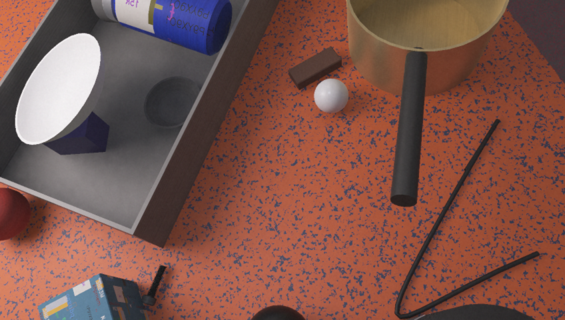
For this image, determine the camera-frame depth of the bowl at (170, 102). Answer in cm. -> Approximately 55.8 centimeters
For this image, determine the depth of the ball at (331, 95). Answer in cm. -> Approximately 49.0 centimeters
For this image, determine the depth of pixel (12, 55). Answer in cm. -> Approximately 64.1 centimeters
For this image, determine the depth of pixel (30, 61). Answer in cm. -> Approximately 55.2 centimeters
